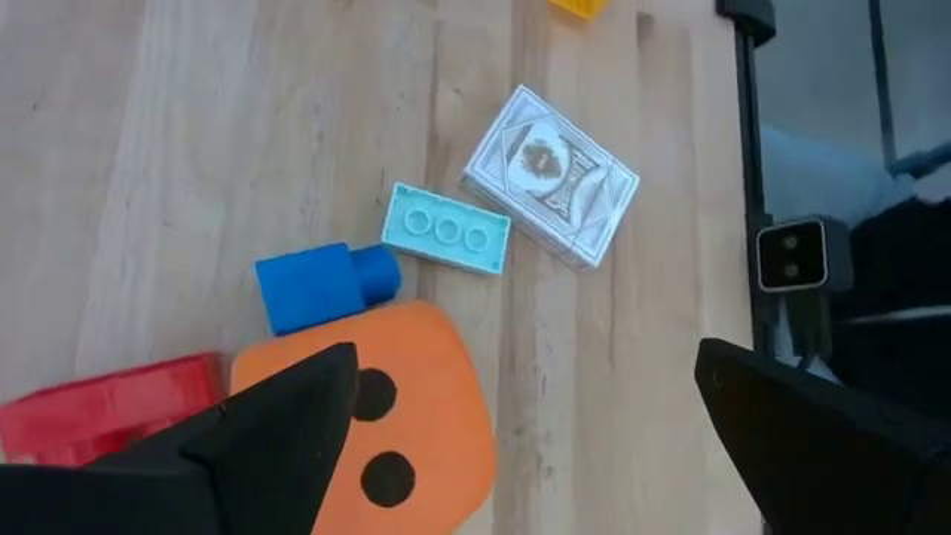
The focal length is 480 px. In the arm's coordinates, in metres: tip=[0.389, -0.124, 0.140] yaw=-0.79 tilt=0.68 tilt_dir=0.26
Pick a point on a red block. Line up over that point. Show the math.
Red block: at (75, 422)
Where the gripper would land: (443, 365)
Gap right in the picture ≈ -0.118 m
Gap up in the picture ≈ -0.020 m
Picture right, in the arm's axes = (cos(yaw), sin(yaw)) = (cos(-0.79), sin(-0.79)) = (0.704, -0.710)
Picture up, in the arm's axes = (-sin(yaw), cos(yaw)) = (0.710, 0.704)
Move = gap right · picture right + gap up · picture up = -0.118 · (0.704, -0.710) + (-0.020) · (0.710, 0.704) = (-0.097, 0.070) m
Goal = tip + move = (0.389, -0.124) + (-0.097, 0.070) = (0.292, -0.054) m
Distance to move = √((-0.097)² + 0.070²) = 0.120 m
Already lined up (within 0.02 m)? 0.120 ≥ 0.02, so no
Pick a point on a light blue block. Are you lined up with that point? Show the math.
Light blue block: at (440, 229)
Where the gripper would land: (443, 365)
Gap right in the picture ≈ 0.019 m
Gap up in the picture ≈ 0.072 m
Picture right, in the arm's axes = (cos(yaw), sin(yaw)) = (cos(-0.79), sin(-0.79)) = (0.704, -0.710)
Picture up, in the arm's axes = (-sin(yaw), cos(yaw)) = (0.710, 0.704)
Move = gap right · picture right + gap up · picture up = 0.019 · (0.704, -0.710) + 0.072 · (0.710, 0.704) = (0.064, 0.037) m
Goal = tip + move = (0.389, -0.124) + (0.064, 0.037) = (0.453, -0.087) m
Distance to move = √(0.064² + 0.037²) = 0.074 m
Lined up (within 0.02 m)? 0.074 ≥ 0.02, so no
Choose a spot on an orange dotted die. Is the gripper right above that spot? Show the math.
Orange dotted die: at (413, 474)
Where the gripper would land: (443, 365)
Gap right in the picture ≈ -0.010 m
Gap up in the picture ≈ -0.035 m
Picture right, in the arm's axes = (cos(yaw), sin(yaw)) = (cos(-0.79), sin(-0.79)) = (0.704, -0.710)
Picture up, in the arm's axes = (-sin(yaw), cos(yaw)) = (0.710, 0.704)
Move = gap right · picture right + gap up · picture up = -0.010 · (0.704, -0.710) + (-0.035) · (0.710, 0.704) = (-0.032, -0.018) m
Goal = tip + move = (0.389, -0.124) + (-0.032, -0.018) = (0.357, -0.142) m
Distance to move = √((-0.032)² + (-0.018)²) = 0.037 m
Lined up (within 0.02 m)? 0.037 ≥ 0.02, so no
